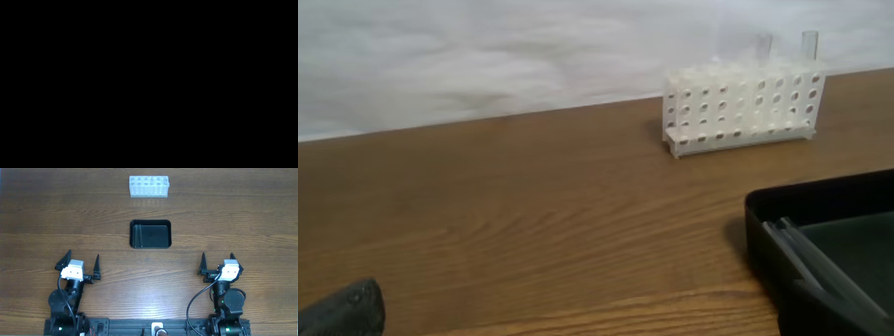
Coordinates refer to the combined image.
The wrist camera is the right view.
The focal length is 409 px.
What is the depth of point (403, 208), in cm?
43.6
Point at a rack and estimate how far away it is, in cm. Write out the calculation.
Pixel: (741, 110)
Edges: (662, 105), (824, 81)
Span in pixels = sqrt((824 - 662)**2 + (105 - 81)**2) = 164 px
True span ~ 18.4 cm
Depth = focal length * true span / span in pixels = 409 * 18.4 / 164 = 45.9 cm
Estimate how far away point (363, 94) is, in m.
0.58
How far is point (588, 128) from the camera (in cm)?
56.9
